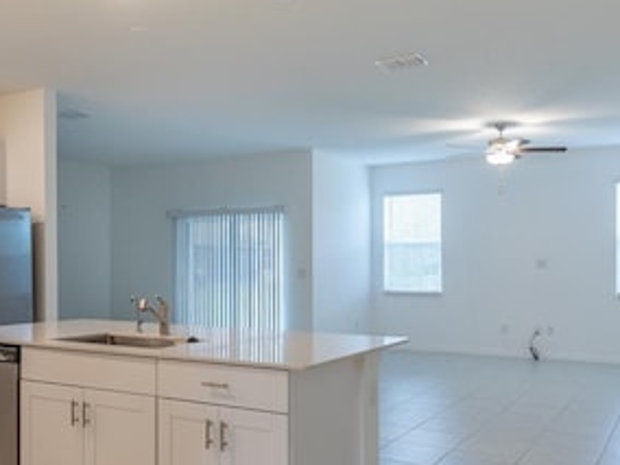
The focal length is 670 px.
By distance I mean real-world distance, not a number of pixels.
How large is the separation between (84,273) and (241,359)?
7120mm

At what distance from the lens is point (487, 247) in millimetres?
8769

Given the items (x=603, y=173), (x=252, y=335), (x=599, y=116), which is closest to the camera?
(x=252, y=335)

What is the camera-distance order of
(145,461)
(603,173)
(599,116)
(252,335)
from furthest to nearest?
(603,173) → (599,116) → (252,335) → (145,461)

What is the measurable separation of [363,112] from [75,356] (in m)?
3.86

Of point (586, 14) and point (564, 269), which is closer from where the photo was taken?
point (586, 14)

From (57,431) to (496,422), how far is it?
333cm

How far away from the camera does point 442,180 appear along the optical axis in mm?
9108

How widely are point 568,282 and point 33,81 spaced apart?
6419 mm

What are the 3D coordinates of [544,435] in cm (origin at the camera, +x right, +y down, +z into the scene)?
(170, 148, 473)

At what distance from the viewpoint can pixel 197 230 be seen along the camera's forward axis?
9186 millimetres

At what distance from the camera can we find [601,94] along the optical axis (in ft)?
18.2

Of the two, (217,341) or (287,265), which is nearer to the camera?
(217,341)

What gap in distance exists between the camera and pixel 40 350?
3291mm

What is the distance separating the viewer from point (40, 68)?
15.6 feet

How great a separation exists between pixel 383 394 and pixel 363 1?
3774 mm

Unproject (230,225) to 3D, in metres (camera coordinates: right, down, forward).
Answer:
(-1.06, -0.06, 8.90)

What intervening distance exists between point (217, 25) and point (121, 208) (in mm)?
6218

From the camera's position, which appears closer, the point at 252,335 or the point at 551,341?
the point at 252,335

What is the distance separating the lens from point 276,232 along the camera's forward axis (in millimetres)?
8533

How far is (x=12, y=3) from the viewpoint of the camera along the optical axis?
360cm

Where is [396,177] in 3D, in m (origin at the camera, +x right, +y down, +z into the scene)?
(1.22, -0.74, 9.49)

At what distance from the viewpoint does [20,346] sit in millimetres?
3357
